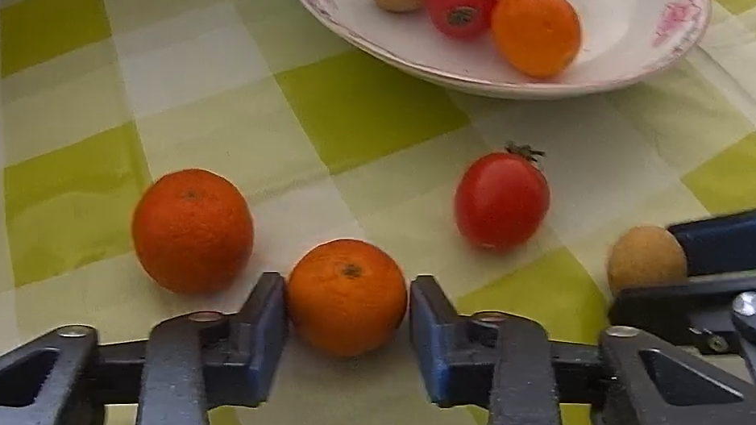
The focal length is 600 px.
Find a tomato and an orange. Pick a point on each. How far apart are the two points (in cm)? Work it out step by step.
Tomato: pixel (504, 193), depth ≈ 16.7 cm
Orange: pixel (346, 292), depth ≈ 13.7 cm
Difference in the image plane ≈ 4.9 cm
Depth difference = 16.7 − 13.7 = 3.0 cm
Distance = √(difference in the image plane² + depth difference²) = √(4.9² + 3.0²) = 5.7 cm
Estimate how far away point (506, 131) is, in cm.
20.9
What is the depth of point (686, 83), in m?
0.22
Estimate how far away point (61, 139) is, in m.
0.21
